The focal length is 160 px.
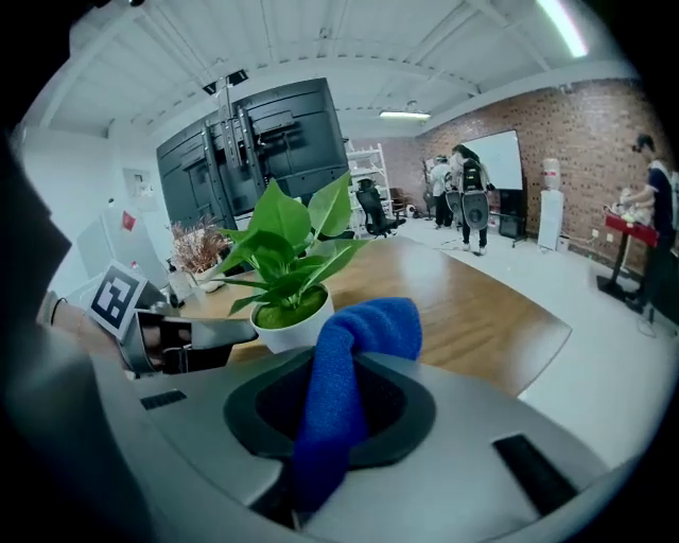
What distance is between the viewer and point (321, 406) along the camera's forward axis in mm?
71

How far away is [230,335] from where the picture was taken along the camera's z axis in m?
0.144

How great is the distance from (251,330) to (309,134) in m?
0.933

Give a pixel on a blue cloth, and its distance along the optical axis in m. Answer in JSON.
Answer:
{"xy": [346, 371], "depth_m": 0.085}

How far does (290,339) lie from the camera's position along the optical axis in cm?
15.4

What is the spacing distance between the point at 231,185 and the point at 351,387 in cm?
98.4

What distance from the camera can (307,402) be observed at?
0.249 ft

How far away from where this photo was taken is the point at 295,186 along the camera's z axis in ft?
2.459

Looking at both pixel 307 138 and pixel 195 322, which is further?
pixel 307 138

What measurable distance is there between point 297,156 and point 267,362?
913 mm

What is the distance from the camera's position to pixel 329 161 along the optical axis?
2.433 feet

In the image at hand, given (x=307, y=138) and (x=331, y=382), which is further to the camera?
(x=307, y=138)

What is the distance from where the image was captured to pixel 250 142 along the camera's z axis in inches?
22.39

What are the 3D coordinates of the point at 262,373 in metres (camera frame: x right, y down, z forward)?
(-0.035, 0.049, 0.064)

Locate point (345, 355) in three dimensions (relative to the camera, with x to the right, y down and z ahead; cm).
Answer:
(0.5, 5.2, 9.1)

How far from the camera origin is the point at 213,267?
1.621 feet

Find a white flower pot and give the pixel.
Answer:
(285, 332)

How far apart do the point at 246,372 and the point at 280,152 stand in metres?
0.945

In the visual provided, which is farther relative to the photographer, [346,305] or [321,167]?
[321,167]
